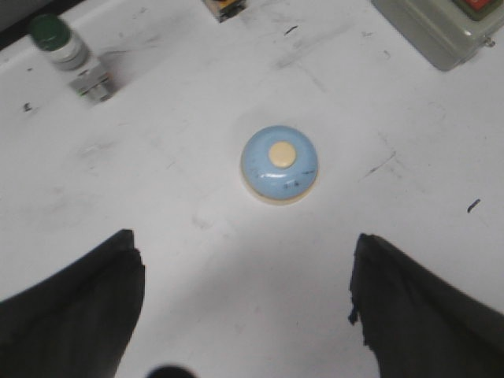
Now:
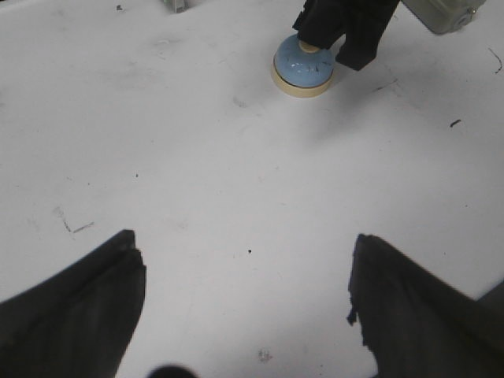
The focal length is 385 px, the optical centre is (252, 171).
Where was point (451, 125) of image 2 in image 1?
[469, 210]
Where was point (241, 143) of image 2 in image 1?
[208, 284]
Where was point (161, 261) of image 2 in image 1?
out of view
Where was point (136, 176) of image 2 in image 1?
hidden
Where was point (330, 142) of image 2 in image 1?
[318, 263]
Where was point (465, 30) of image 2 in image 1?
[481, 56]
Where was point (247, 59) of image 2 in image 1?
[203, 155]
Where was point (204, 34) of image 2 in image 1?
[143, 126]
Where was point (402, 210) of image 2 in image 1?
hidden
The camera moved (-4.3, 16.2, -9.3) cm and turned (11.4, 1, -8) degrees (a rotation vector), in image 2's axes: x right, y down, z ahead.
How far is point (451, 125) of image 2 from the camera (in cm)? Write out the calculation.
In image 1: (469, 210)
Lens distortion: small
Corrected for the turn = (469, 210) rotated by (-11.4, -1, 8) degrees = (457, 320)
Shift in y = 320 − 125 = 195 px
Pixels from centre = 320 − 171 = 149 px
Depth = (focal length × move down − pixels from centre × move ahead) / shift = (385 × 16.2 − 149 × (-9.3)) / 195 = (6237 − (-1385.7)) / 195 = 7622.7 / 195 = 39.1 cm
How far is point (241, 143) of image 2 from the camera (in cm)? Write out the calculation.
In image 1: (208, 284)
Lens distortion: small
Corrected for the turn = (208, 284) rotated by (-11.4, -1, 8) degrees = (175, 365)
Shift in y = 365 − 143 = 222 px
Pixels from centre = 365 − 171 = 194 px
Depth = (focal length × move down − pixels from centre × move ahead) / shift = (385 × 16.2 − 194 × (-9.3)) / 222 = (6237 − (-1804.2)) / 222 = 8041.2 / 222 = 36.2 cm
